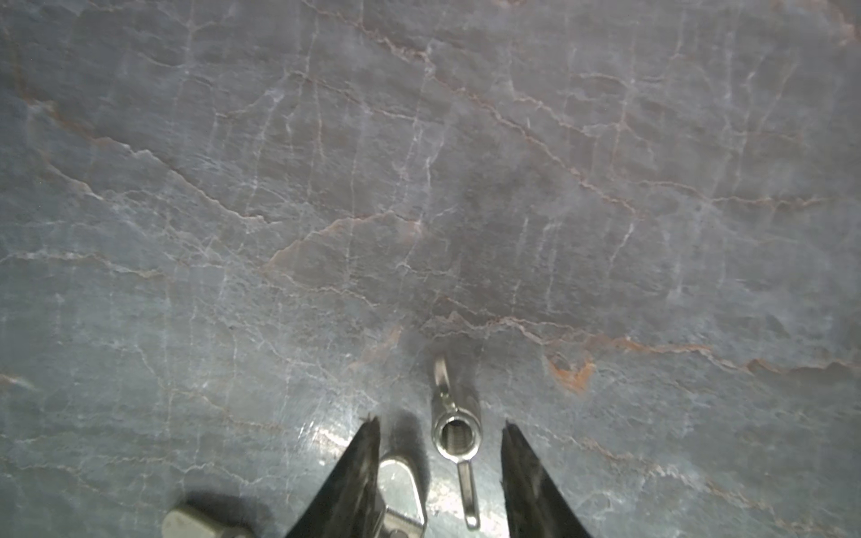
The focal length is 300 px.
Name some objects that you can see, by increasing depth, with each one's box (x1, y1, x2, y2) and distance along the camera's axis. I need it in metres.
- silver metal part: [431, 356, 482, 530], 0.105 m
- silver metal part: [377, 456, 427, 538], 0.109 m

